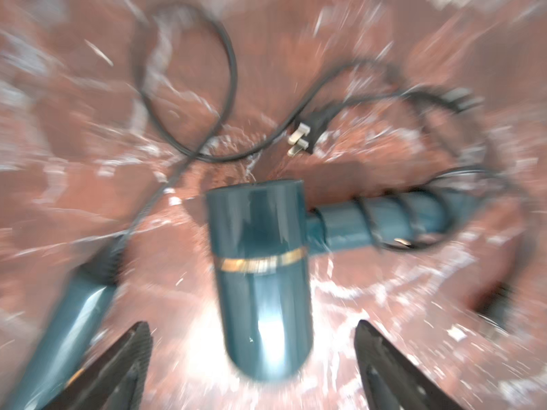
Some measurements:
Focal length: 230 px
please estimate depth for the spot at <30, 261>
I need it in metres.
It's roughly 0.162 m from the lens.
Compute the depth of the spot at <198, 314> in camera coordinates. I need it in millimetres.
191 mm.
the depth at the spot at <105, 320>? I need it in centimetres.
Roughly 17.6 cm from the viewpoint.
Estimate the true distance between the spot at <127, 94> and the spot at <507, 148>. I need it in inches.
That's roughly 13.4 in.
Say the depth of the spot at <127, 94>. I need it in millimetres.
It's roughly 166 mm from the lens.
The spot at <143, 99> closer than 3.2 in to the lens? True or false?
False
